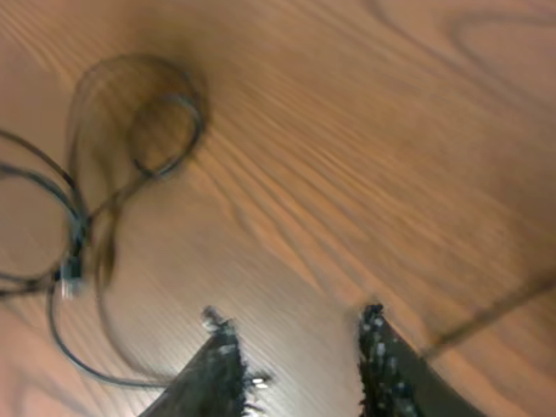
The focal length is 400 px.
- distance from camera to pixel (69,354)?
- 331 millimetres
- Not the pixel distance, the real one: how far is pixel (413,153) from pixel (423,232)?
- 63 millimetres
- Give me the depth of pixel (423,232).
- 281 millimetres
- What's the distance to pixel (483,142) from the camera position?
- 289 millimetres
